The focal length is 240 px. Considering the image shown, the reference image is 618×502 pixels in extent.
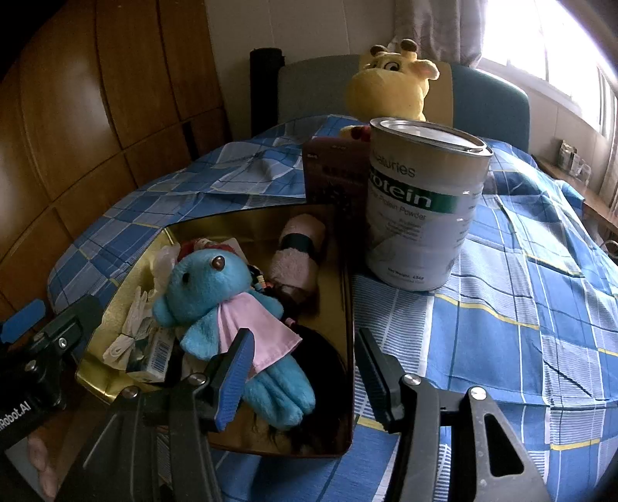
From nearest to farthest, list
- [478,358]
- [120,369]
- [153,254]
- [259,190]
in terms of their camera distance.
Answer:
[478,358] < [120,369] < [153,254] < [259,190]

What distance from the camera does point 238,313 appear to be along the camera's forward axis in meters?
0.156

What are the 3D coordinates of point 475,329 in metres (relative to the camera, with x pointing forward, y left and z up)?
(0.202, -0.185, -0.064)

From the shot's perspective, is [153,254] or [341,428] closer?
[341,428]

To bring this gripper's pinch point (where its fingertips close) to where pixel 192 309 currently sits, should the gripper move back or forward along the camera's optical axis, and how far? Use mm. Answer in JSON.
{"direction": "forward", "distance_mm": 21}

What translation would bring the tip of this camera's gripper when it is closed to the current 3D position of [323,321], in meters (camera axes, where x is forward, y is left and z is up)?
(0.099, -0.018, -0.014)

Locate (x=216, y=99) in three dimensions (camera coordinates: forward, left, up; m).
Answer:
(1.097, 0.531, 1.035)

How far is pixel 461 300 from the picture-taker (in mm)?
232

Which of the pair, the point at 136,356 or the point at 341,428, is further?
the point at 136,356

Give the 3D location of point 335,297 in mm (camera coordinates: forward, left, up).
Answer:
(247, -33, -30)

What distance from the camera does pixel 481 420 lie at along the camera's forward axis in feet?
0.155

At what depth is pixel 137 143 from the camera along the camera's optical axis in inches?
29.67

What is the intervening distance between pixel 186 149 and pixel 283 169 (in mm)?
857

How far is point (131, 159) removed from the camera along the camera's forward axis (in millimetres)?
754

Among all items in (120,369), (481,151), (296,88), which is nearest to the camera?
(481,151)

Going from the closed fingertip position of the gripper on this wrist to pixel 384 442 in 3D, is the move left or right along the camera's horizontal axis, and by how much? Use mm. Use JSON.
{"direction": "right", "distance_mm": 61}

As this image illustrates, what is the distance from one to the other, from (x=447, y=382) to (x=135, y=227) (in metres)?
0.659

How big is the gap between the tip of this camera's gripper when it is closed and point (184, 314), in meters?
0.090

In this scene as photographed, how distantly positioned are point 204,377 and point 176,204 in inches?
21.69

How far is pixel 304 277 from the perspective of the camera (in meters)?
0.228

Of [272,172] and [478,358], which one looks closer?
[478,358]

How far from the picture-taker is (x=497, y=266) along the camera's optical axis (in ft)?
0.859

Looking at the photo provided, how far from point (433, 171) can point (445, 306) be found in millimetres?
150

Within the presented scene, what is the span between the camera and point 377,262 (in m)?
0.259

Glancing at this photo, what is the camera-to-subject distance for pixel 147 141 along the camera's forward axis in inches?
31.49

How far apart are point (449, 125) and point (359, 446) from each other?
993 mm

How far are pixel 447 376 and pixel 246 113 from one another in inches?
60.05
